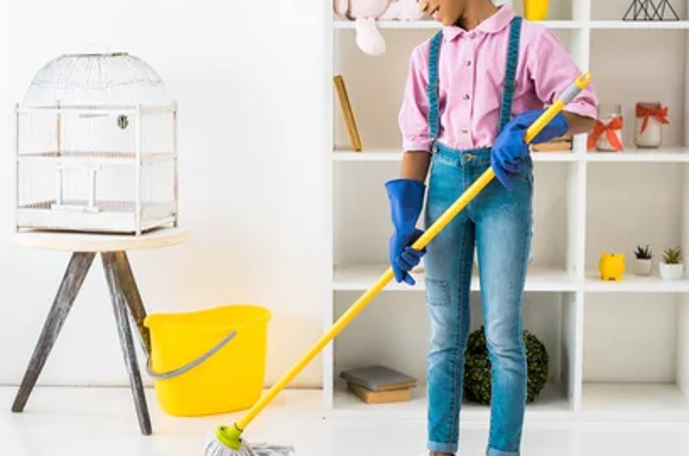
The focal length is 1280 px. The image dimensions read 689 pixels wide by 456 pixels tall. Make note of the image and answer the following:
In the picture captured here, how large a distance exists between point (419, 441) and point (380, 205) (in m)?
0.84

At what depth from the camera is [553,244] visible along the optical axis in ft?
12.8

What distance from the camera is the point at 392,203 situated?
2828mm

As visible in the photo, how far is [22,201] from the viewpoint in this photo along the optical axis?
153 inches

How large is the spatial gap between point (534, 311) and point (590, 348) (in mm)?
207

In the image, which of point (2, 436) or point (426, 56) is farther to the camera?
point (2, 436)

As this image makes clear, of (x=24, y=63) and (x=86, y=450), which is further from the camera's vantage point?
(x=24, y=63)

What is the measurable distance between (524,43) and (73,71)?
5.40 ft

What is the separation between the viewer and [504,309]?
2.78m

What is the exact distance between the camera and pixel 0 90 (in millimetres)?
3893

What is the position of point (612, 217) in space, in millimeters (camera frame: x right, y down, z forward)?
(809, -33, 3870)

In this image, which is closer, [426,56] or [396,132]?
[426,56]

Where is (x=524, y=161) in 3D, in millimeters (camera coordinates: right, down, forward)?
(380, -141, 2710)

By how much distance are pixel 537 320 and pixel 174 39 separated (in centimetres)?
139

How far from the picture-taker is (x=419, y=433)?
3.44 metres

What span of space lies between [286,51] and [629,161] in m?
1.06

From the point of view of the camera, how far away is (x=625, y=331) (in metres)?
3.92

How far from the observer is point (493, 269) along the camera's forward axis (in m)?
2.77

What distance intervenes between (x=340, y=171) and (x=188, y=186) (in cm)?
46

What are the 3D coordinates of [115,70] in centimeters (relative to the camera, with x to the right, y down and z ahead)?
(-68, -47, 383)

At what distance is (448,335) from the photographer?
2.90 metres
